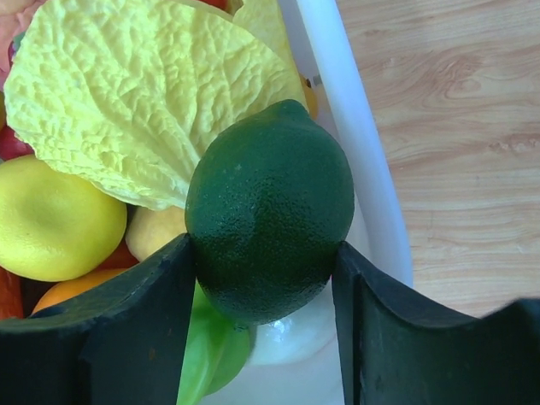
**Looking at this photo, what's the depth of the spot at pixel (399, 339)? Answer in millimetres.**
61 millimetres from the camera.

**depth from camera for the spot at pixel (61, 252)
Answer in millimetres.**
Approximately 196 millimetres.

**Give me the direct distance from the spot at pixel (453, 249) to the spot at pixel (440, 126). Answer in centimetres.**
I get 9 centimetres.

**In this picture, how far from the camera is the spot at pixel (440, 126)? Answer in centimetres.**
It's about 26 centimetres away.

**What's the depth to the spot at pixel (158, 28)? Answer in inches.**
Its depth is about 5 inches.

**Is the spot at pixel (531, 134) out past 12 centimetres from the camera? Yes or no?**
Yes

